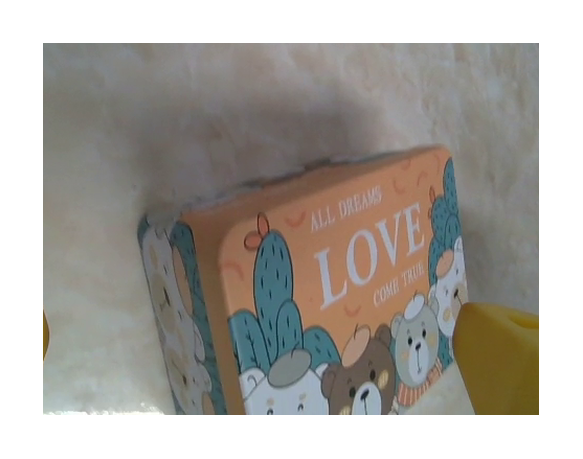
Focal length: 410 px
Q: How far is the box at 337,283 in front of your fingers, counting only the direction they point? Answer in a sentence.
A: Projected onto the approach axis, the distance from the fingertips to the box at 337,283 comes to 70 mm.
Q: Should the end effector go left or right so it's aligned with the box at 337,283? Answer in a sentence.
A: Aligning the TCP with the box at 337,283 requires a shift to the right.
